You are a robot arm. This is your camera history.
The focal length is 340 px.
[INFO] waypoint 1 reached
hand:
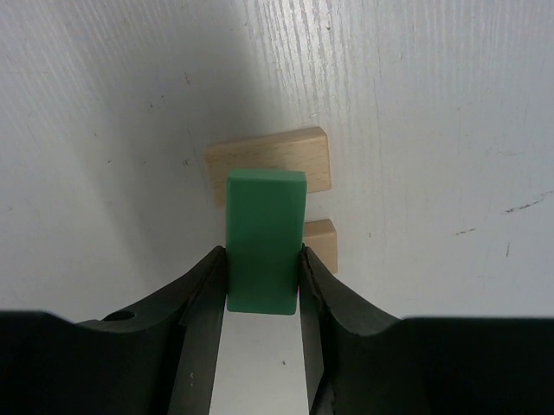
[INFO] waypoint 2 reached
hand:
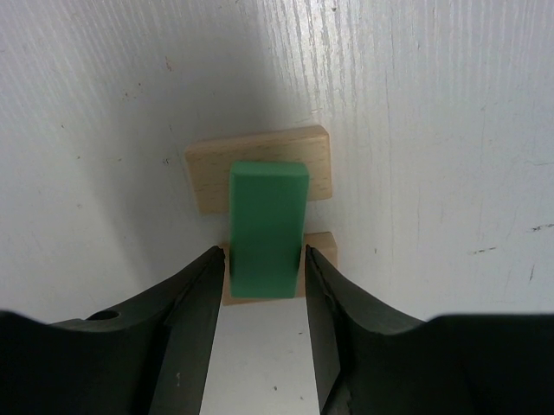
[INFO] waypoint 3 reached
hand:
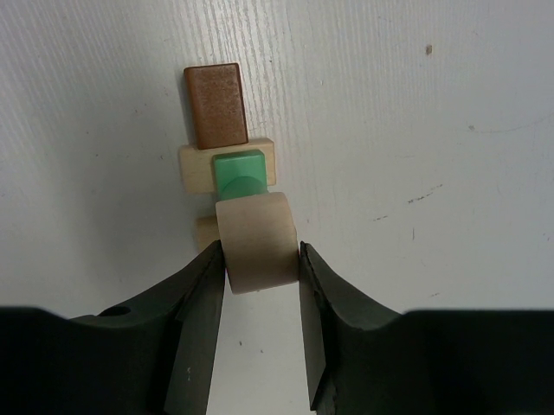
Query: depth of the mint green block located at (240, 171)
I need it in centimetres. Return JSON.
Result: {"result_cm": 20.4}
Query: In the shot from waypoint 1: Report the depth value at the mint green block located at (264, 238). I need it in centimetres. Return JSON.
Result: {"result_cm": 13.4}
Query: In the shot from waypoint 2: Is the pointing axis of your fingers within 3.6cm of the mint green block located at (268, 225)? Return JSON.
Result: {"result": true}
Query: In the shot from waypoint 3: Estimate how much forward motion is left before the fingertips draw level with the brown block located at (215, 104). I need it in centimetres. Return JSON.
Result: {"result_cm": 8.3}
